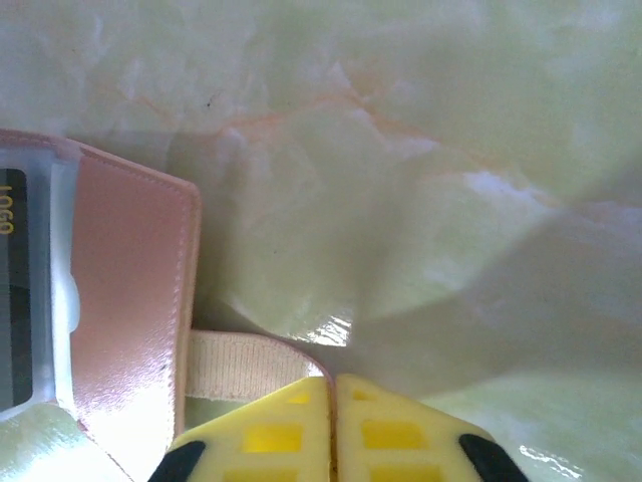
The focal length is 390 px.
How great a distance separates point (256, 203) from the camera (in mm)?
105

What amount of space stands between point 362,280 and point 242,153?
4.6cm

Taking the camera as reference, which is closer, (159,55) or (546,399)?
(546,399)

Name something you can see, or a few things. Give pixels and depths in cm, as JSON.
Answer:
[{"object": "black card", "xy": [15, 291], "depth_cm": 12.0}]

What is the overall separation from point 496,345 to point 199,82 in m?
0.100

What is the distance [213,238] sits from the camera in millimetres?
112

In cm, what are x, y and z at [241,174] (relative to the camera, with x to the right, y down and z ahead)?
(-2.2, -1.8, 10.5)

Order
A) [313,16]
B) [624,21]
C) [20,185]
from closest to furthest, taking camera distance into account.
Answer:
[624,21]
[313,16]
[20,185]

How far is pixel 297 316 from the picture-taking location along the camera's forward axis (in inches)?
4.13

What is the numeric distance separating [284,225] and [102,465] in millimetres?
130

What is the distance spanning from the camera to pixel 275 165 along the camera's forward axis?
0.330ft

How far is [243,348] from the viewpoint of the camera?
0.362 ft

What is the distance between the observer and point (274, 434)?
7.2 centimetres

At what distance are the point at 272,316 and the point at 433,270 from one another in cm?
4.6

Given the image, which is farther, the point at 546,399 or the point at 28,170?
the point at 28,170

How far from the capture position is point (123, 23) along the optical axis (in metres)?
0.114

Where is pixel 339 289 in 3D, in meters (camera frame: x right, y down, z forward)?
(0.004, 0.012, 0.099)

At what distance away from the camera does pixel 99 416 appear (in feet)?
0.416
